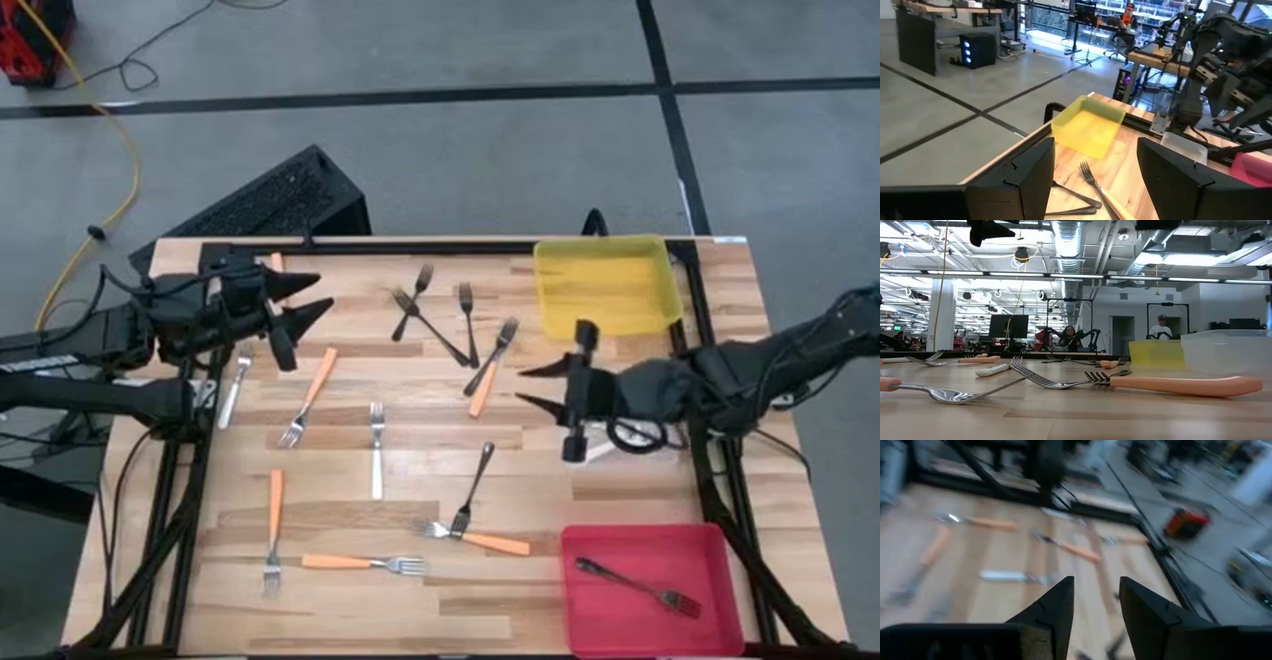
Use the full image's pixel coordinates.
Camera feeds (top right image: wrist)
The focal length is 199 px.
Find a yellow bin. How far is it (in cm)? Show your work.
Location: (1085, 125)
Opposite edges: (1060, 112), (1114, 136)
Size in the image = √((1114 − 1060)² + (136 − 112)²) = 59 px
Real size ≈ 20.6 cm
Depth = focal length × real size ÷ size in the image = 199 × 20.6 ÷ 59 = 69.5 cm
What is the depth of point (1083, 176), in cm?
51.3
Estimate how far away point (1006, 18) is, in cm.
423.0
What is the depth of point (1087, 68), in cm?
387.8
